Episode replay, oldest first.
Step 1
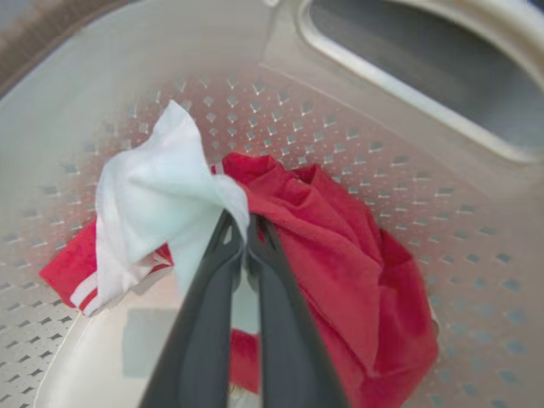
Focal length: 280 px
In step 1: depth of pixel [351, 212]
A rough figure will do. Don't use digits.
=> eighteen centimetres
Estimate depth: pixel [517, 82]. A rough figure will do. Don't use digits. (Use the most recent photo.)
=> thirty-one centimetres
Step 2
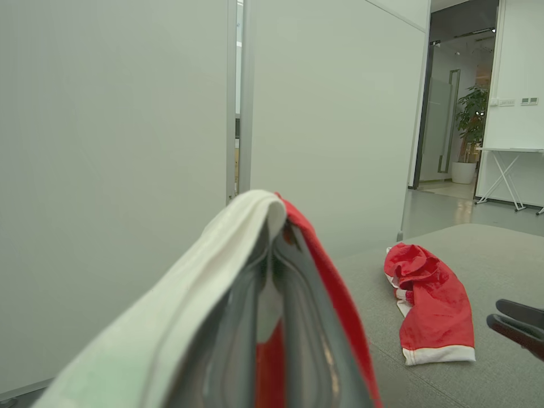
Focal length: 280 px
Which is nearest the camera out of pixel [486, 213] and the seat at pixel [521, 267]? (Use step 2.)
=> the seat at pixel [521, 267]
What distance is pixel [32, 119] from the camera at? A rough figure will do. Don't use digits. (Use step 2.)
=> fifty-four centimetres
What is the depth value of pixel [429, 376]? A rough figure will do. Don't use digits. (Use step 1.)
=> eighteen centimetres
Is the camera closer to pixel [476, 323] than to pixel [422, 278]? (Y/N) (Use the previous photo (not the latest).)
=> Y
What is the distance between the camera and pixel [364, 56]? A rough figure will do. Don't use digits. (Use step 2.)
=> one hundred nine centimetres
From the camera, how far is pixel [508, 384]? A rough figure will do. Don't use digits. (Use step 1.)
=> fourteen centimetres
